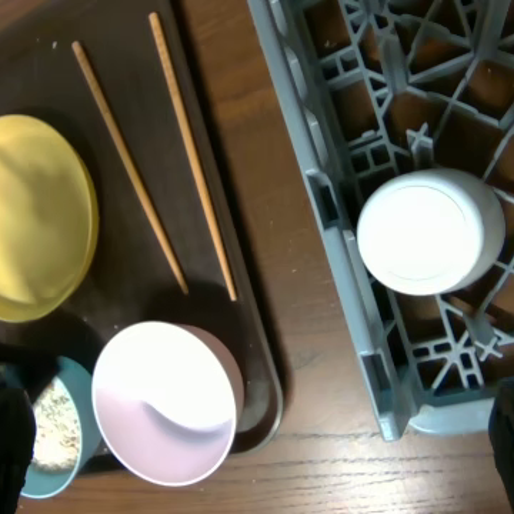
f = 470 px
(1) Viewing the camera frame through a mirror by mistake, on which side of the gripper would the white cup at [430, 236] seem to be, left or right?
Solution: left
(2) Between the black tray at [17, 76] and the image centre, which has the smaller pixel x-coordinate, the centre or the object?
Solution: the object
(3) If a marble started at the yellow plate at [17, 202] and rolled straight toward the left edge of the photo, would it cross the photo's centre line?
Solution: no
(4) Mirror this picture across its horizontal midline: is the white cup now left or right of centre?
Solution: right
